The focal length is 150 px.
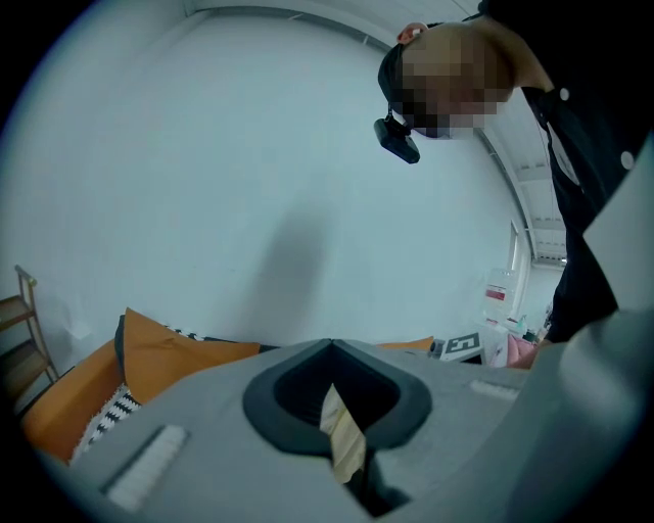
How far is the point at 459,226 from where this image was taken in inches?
34.05

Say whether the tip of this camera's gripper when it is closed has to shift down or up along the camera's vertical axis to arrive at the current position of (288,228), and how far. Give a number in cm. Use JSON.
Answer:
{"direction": "up", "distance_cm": 17.8}

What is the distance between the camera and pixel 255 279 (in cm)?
52.5

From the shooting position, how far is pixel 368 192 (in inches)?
24.51

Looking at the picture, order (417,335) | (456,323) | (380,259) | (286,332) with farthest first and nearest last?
(456,323) → (417,335) → (380,259) → (286,332)

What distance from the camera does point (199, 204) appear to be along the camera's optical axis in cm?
43.0

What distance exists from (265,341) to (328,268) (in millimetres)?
397

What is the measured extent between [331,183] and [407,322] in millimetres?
816

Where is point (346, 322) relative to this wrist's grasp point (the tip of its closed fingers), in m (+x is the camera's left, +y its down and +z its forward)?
(-0.076, 0.214, 0.550)

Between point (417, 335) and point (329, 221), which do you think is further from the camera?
point (417, 335)

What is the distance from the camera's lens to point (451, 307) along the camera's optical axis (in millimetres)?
932

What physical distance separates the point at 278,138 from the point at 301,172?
16.9 centimetres

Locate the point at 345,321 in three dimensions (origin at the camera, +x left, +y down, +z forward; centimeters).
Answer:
(-7.9, 26.2, 65.8)

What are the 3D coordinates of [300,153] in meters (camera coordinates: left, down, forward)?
(0.105, -0.420, 0.517)

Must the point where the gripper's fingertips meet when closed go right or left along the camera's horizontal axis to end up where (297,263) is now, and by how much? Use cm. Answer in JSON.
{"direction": "left", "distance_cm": 12.0}

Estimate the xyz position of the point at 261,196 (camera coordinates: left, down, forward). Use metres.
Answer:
(0.237, -0.234, 0.496)

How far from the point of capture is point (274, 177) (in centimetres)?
50.1

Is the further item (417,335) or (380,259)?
(417,335)

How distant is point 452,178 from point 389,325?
1045mm

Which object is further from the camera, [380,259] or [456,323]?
[456,323]

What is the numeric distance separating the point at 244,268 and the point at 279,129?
553mm

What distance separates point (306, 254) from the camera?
57.2 cm

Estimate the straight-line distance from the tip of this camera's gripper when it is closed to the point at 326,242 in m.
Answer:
0.499

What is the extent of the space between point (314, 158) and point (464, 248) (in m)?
1.158

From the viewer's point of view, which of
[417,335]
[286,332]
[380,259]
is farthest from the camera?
[417,335]

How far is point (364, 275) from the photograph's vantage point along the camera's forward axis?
0.661 metres

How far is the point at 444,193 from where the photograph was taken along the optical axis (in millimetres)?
783
